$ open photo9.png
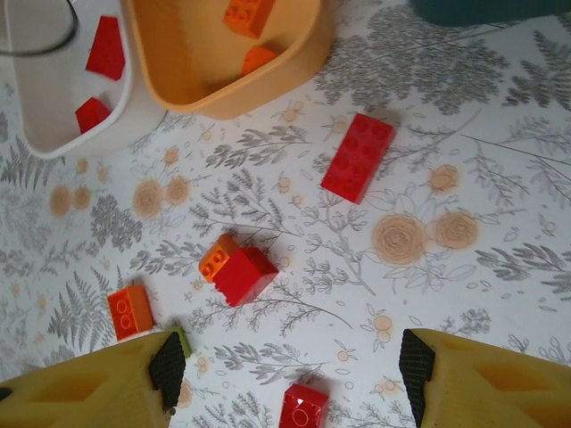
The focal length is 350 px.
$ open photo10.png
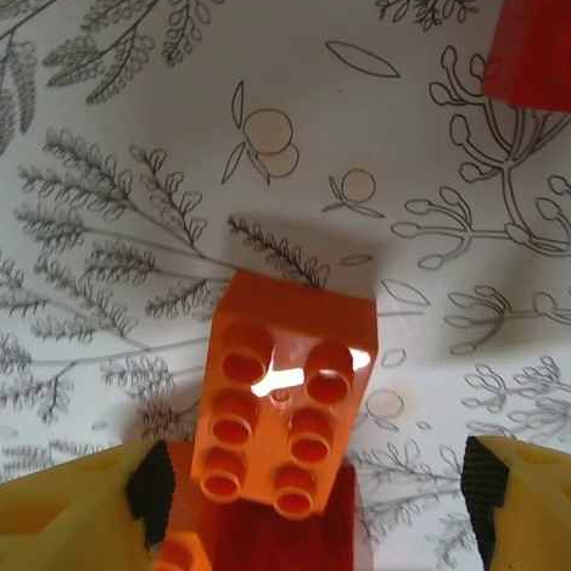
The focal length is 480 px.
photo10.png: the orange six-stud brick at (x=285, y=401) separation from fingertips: 13 millimeters.
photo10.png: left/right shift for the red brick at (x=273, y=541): Left by 10 millimeters.
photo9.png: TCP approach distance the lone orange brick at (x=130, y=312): 206 millimeters.
